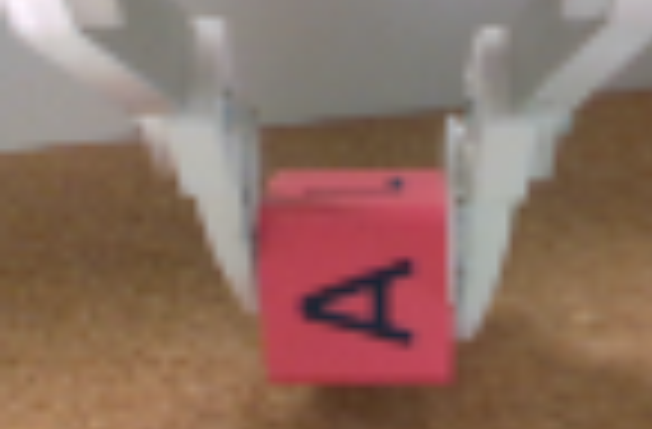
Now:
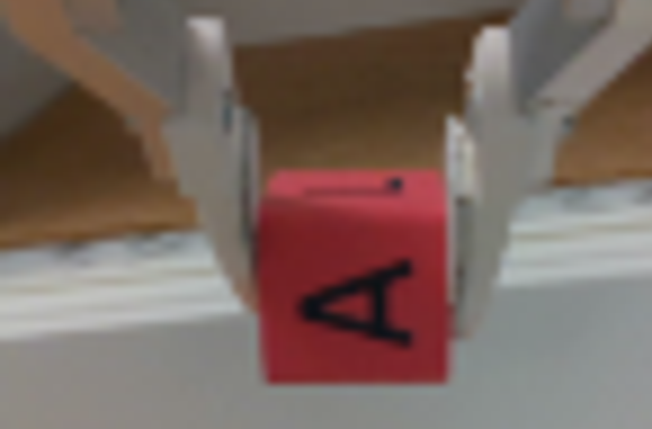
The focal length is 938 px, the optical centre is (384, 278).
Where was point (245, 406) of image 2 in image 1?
out of view
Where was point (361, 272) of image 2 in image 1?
moved
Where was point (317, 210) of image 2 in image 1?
moved
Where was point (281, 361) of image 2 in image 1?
moved
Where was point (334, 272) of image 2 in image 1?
moved
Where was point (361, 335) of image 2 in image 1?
moved
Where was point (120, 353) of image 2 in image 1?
out of view
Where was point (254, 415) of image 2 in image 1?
out of view
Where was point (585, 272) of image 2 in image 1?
out of view
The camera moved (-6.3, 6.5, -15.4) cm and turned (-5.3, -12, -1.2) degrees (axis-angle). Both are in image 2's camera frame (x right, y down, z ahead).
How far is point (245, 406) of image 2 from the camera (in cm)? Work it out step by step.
In image 1: out of view, so can't triangulate
Estimated depth ≈ 29.8 cm
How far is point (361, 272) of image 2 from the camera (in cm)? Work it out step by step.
In image 1: it moved, so can't triangulate
Estimated depth ≈ 19.7 cm
